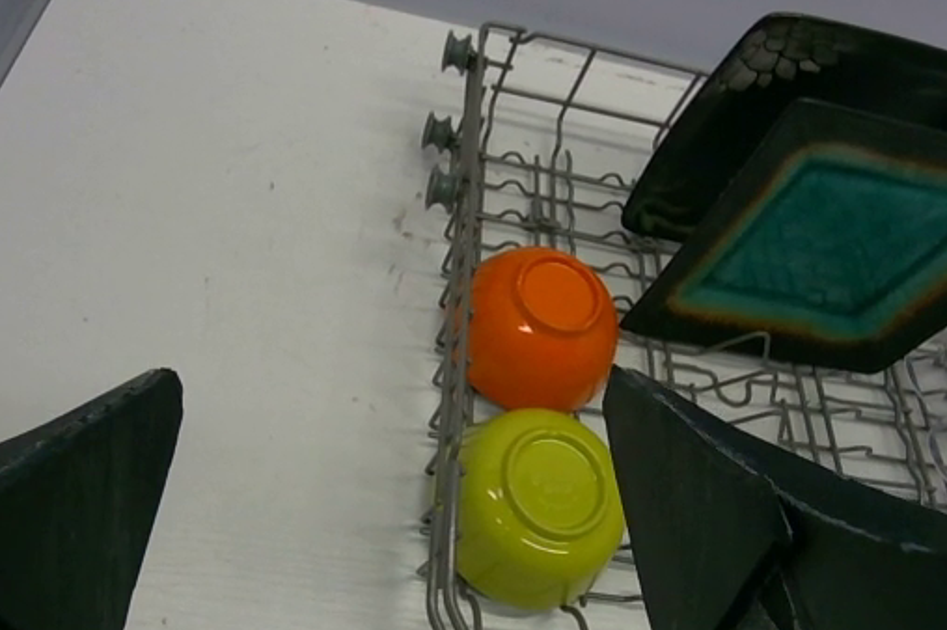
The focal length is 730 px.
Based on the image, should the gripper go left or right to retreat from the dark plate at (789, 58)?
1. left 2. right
1. left
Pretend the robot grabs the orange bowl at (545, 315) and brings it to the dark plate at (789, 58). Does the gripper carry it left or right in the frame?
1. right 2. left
1. right
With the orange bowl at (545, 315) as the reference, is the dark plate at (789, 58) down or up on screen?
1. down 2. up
2. up
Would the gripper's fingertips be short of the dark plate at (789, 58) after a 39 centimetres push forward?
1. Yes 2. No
2. No
